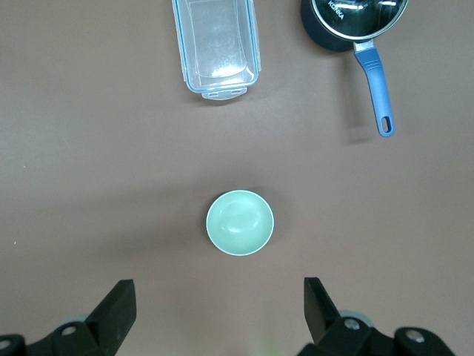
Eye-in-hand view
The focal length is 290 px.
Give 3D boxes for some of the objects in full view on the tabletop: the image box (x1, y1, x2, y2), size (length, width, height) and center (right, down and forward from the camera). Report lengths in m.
1. mint green bowl: [206, 190, 274, 256]; [0.133, 0.126, 0.038]; [0.007, 0.091, 0.597] m

